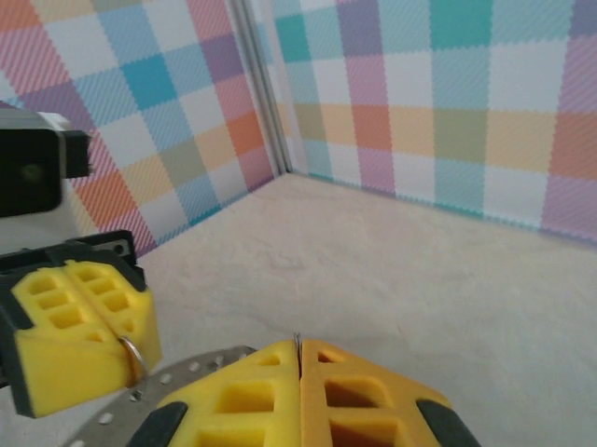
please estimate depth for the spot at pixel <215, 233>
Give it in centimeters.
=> Approximately 75.0 centimeters.
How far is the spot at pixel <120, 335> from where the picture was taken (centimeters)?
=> Approximately 13.3 centimeters.
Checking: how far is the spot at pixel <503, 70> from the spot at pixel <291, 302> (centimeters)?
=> Approximately 43.2 centimeters.
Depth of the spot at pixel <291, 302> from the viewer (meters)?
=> Approximately 0.528 meters.
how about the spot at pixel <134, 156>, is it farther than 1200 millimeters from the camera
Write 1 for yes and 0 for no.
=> 0
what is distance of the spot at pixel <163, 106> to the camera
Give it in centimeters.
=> Approximately 74.8 centimeters.
